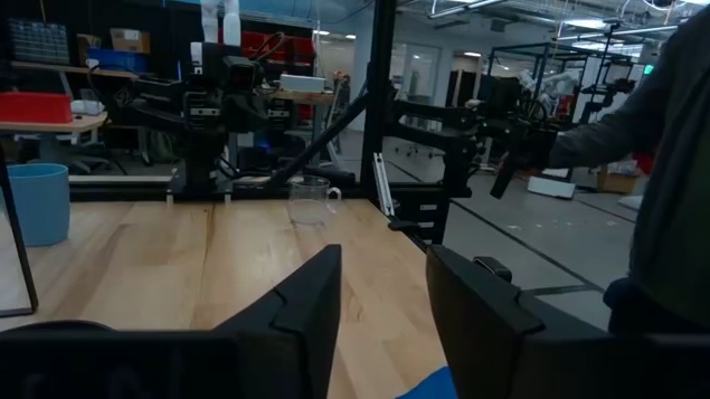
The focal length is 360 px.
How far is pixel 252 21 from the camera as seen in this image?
13.100 ft

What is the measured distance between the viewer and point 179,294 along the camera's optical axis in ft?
1.40

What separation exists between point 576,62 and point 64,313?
17.283ft

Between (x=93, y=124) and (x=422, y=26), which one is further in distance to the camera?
(x=422, y=26)

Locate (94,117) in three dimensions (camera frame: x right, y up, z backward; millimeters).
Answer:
(-1476, 462, -2044)

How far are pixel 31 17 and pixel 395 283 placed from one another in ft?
15.29

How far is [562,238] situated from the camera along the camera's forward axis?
2.89m

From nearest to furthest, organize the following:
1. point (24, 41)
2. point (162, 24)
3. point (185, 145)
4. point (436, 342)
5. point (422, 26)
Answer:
point (436, 342) < point (185, 145) < point (24, 41) < point (162, 24) < point (422, 26)

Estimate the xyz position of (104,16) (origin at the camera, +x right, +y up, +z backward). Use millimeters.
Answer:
(-2530, 1851, -3647)

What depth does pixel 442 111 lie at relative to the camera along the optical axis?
894 mm

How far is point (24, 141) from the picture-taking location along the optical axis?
2885mm

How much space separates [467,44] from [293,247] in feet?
17.35

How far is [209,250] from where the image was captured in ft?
1.77

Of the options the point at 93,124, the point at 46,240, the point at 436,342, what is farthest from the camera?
the point at 93,124

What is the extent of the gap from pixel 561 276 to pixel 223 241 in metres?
2.32

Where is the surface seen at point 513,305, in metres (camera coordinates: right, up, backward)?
(0.030, -0.020, -0.067)

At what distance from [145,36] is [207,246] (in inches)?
163.17

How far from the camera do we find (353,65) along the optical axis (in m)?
4.88

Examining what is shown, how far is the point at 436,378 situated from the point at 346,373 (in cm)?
8.5

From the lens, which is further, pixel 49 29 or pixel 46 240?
pixel 49 29

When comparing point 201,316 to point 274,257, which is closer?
point 201,316

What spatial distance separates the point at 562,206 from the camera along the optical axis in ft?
12.39

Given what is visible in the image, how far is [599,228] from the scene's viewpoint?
322.0cm
